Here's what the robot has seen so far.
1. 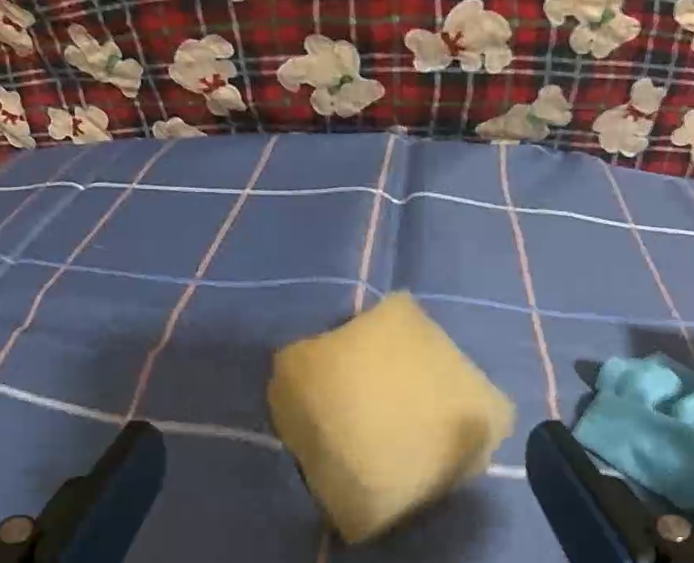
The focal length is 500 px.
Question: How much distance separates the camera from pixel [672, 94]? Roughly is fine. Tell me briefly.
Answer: About 319 mm.

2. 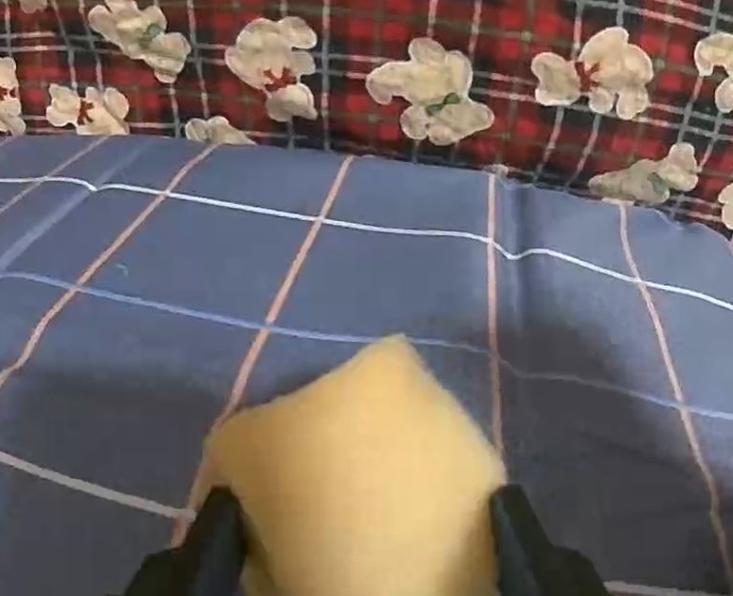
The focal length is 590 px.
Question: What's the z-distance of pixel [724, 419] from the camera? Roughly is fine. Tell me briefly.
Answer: 212 mm or so.

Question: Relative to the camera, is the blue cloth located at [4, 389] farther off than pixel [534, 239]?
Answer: no

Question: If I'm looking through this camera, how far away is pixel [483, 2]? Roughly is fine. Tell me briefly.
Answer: 289 mm or so.

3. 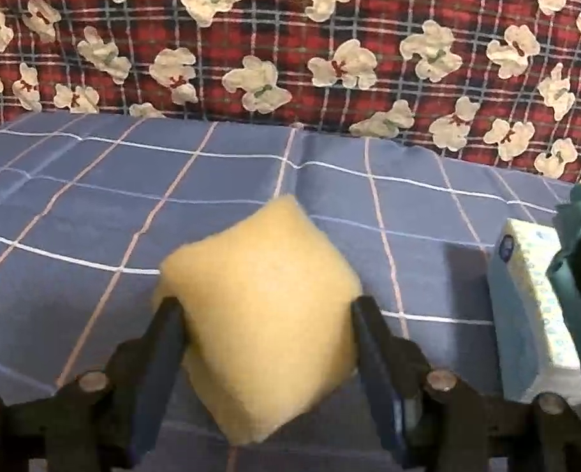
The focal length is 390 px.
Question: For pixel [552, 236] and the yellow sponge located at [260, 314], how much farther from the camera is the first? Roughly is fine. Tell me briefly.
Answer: Around 112 mm deeper.

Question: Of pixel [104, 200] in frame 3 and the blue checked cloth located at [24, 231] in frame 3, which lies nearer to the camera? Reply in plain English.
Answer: The blue checked cloth located at [24, 231] in frame 3, by the look of it.

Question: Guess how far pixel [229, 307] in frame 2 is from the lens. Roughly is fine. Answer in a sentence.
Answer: I'd estimate 234 mm.

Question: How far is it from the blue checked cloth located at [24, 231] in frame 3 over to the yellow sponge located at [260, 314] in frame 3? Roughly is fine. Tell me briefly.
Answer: 229 mm or so.

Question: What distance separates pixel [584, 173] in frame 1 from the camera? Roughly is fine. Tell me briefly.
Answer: Close to 339 mm.

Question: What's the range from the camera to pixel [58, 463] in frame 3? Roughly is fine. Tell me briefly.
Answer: 51 mm, roughly.

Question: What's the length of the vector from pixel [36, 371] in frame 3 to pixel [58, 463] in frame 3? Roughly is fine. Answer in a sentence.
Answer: I get 139 mm.

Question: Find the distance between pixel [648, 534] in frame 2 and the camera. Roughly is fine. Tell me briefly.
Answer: 162 mm.

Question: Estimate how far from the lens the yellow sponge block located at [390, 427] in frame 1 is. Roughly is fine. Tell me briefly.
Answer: Looks like 141 mm.

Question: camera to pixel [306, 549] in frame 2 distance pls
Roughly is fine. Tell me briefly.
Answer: Estimated at 98 mm.

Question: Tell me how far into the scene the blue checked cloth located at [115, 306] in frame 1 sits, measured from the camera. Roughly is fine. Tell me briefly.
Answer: Around 237 mm.

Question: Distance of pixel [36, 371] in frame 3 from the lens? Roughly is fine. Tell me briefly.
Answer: Looks like 157 mm.

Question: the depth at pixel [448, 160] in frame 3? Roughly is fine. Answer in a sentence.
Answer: I'd say 437 mm.

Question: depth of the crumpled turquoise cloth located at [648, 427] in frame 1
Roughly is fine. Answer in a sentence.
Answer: The depth is 160 mm.

